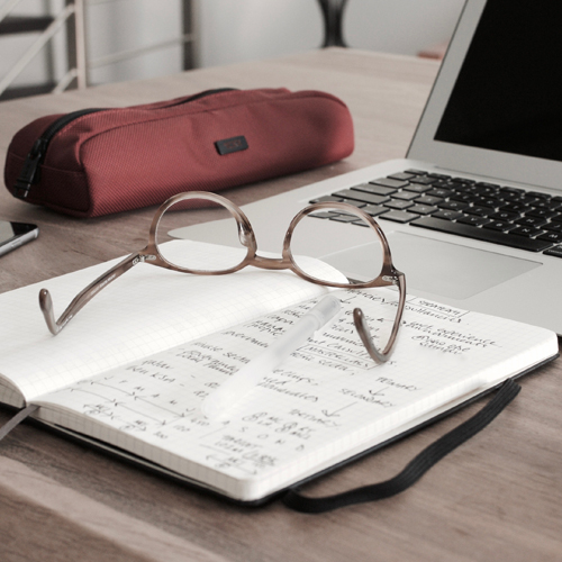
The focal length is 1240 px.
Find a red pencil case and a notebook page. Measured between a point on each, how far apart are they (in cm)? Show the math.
Red pencil case: at (173, 146), depth ~ 79.1 cm
Notebook page: at (296, 392), depth ~ 50.7 cm
Difference in the image plane ~ 15.1 cm
Depth difference = 79.1 - 50.7 = 28.4 cm
Straight-line distance = sqrt(difference in the image plane**2 + depth difference**2) = sqrt(15.1**2 + 28.4**2) = 32.2 cm
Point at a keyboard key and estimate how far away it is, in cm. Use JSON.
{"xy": [481, 234], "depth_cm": 70.5}
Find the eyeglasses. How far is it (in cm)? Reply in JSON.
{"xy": [248, 255], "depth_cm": 61.7}
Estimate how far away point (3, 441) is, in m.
0.502
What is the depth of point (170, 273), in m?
0.623
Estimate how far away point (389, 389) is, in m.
0.509
